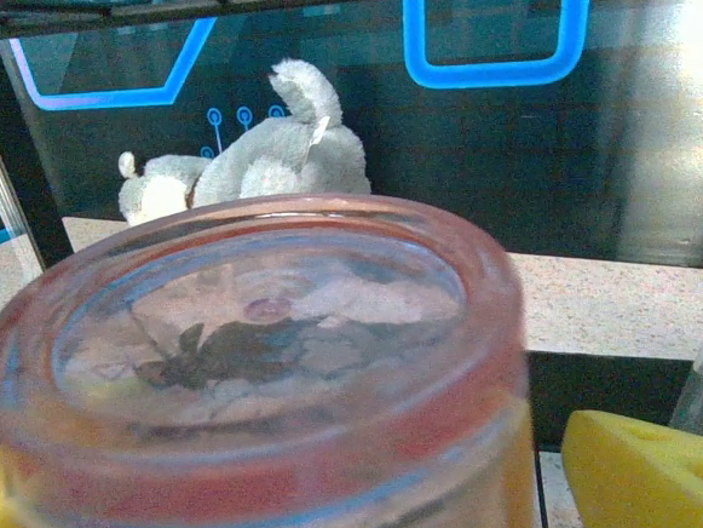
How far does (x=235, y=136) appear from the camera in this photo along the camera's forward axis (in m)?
0.478

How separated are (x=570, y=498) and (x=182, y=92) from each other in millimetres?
475

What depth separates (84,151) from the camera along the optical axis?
569 mm

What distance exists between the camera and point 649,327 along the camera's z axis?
1.014ft

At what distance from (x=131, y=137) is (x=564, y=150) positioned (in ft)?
1.475

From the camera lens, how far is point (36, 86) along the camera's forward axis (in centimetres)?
55.0

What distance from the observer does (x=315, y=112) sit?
0.353 meters

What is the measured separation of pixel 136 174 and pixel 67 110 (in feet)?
0.709

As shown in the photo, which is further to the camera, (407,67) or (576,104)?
(407,67)

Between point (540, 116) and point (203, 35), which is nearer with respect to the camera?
point (540, 116)

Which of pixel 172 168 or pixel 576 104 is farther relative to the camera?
pixel 172 168

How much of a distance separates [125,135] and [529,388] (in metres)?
0.514

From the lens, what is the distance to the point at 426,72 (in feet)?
1.264

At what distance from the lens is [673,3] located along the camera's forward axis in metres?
0.311

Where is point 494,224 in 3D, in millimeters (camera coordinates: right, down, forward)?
(125, -35, 419)

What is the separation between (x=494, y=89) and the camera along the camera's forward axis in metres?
0.372

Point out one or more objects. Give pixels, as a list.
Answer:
- pink tumbler (257,366)

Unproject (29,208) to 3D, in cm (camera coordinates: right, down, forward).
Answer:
(-9.0, -1.5, 12.9)
